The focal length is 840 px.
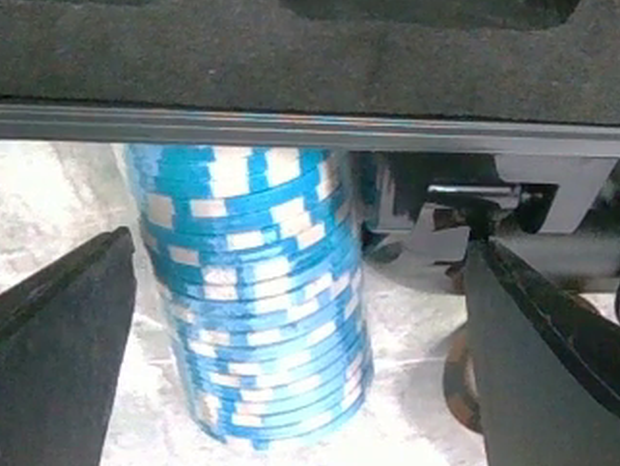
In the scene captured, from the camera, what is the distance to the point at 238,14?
10.0 centimetres

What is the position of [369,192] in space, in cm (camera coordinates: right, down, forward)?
(0.9, -0.7, 13.0)

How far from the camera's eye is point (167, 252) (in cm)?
14.0

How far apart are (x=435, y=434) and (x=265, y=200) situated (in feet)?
0.393

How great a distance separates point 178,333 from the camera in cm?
15.3

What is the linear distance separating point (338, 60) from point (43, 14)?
0.119 ft

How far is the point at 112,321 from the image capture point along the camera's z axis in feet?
0.463

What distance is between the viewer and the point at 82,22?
0.321ft

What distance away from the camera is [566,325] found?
10.2 centimetres

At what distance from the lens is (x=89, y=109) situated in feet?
0.341

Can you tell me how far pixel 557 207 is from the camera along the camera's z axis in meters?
0.129

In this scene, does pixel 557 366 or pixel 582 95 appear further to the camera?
pixel 582 95

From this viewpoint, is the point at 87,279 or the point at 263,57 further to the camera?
the point at 87,279

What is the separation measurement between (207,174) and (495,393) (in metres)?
0.052

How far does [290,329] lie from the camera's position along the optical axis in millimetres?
146

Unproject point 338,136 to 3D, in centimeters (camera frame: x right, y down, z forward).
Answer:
(0.4, -1.3, 11.1)

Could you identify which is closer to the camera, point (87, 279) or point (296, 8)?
point (296, 8)

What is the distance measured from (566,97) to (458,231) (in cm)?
3.5

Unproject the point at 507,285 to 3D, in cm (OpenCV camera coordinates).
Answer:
(2.7, 0.7, 11.7)
